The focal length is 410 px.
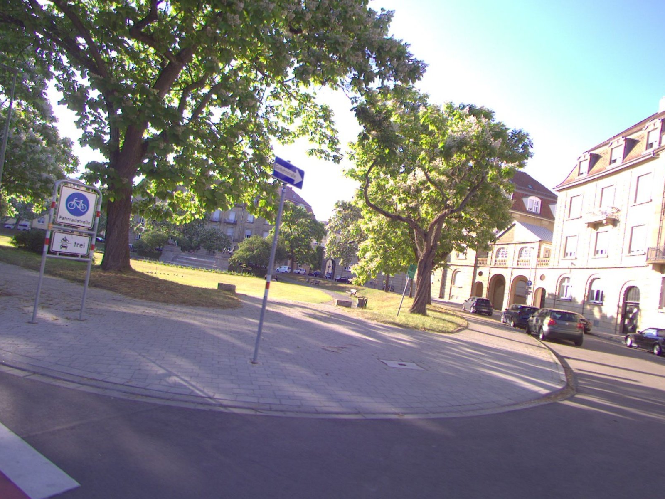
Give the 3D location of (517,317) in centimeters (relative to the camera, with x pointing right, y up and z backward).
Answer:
(1121, -394, -2454)

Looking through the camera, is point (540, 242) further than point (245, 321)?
Yes

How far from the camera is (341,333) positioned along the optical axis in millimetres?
9869

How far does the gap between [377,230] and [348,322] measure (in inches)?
578

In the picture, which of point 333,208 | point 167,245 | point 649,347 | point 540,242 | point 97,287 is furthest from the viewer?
point 167,245

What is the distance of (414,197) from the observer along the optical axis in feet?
62.4

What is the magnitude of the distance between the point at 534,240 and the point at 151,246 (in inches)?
2437

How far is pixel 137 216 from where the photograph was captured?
58.0 feet

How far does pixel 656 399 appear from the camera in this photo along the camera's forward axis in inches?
327

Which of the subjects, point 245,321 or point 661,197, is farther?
point 661,197

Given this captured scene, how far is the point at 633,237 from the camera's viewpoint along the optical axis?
33.2m

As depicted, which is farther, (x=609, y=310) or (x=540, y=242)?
(x=540, y=242)

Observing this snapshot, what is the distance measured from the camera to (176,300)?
10850 millimetres

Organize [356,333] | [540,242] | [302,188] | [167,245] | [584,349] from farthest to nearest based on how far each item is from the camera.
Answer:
[167,245]
[540,242]
[584,349]
[356,333]
[302,188]

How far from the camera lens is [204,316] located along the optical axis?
361 inches

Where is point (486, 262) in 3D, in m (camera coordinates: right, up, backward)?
(21.59, -1.78, -56.88)

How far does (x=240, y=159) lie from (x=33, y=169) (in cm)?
1279

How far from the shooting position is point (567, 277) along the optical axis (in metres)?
41.7

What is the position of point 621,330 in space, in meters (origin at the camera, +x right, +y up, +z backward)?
(23.58, -6.37, -32.90)

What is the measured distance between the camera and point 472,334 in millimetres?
14528

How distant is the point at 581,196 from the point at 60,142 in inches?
1784

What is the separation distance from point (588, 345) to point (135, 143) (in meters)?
20.8

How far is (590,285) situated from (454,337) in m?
32.3
